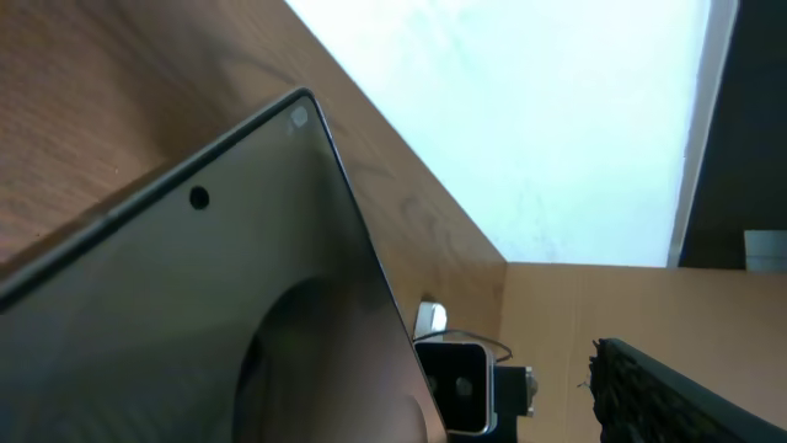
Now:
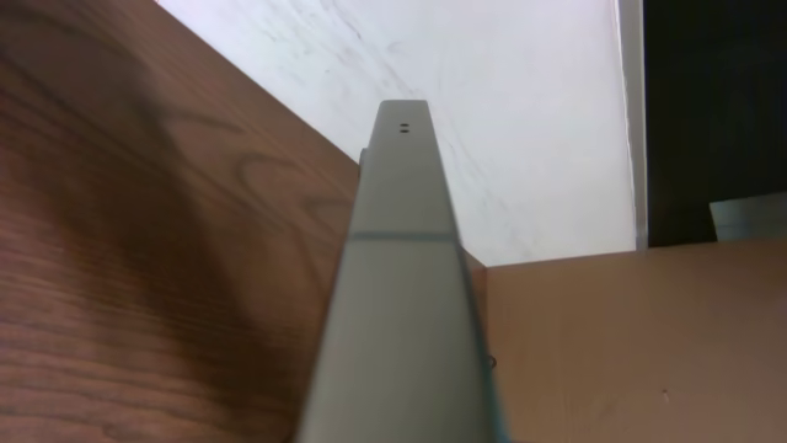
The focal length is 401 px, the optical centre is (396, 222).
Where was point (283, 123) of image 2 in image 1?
[337, 84]
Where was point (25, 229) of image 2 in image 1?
[90, 148]
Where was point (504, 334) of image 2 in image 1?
[516, 330]
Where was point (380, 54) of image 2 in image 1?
[448, 25]
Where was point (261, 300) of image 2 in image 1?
hidden
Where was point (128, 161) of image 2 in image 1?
[189, 97]
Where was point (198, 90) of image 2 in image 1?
[262, 37]
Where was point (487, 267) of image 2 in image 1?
[508, 262]
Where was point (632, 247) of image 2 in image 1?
[663, 264]
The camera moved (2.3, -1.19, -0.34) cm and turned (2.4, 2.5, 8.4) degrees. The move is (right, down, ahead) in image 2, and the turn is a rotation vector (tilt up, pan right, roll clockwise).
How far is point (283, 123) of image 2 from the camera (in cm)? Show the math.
Match in image 1: (337, 84)
Lens distortion: small
Without the rotation = (337, 84) rotated by (-2.4, -2.5, -8.4) degrees = (302, 113)
Shift in x = 302 − 283 = 19 px
Pixels from centre = 302 − 396 = -94 px
Depth = (focal length × move right − pixels from centre × move ahead) / shift = (401 × 2.3 − (-94) × (-0.34)) / 19 = (922.3 − 31.96) / 19 = 890.34 / 19 = 46.9 cm
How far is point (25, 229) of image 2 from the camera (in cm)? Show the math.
Match in image 1: (90, 148)
Lens distortion: small
Without the rotation = (90, 148) rotated by (-2.4, -2.5, -8.4) degrees = (56, 211)
Shift in x = 56 − 25 = 31 px
Pixels from centre = 56 − 396 = -340 px
Depth = (focal length × move right − pixels from centre × move ahead) / shift = (401 × 2.3 − (-340) × (-0.34)) / 31 = (922.3 − 115.6) / 31 = 806.7 / 31 = 26.0 cm
